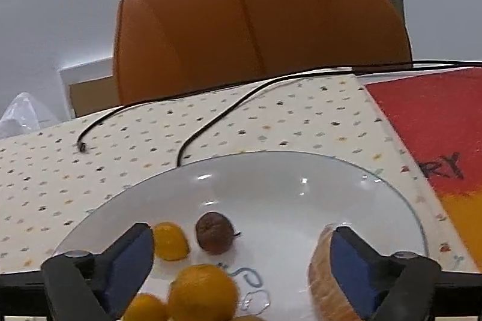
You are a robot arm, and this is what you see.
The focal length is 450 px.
Which one is deeper in the image, the orange chair or the brown shrivelled fruit? Return JSON.
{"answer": "orange chair"}
I'd like to know the distance between the brown shrivelled fruit near (215,231) and the orange chair near (257,18). Measure in centimeters. A rough figure will do. Return JSON.
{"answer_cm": 51}
Could you tell me the width of the brown shrivelled fruit (centimeters)? A rough figure will do. Return JSON.
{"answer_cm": 3}
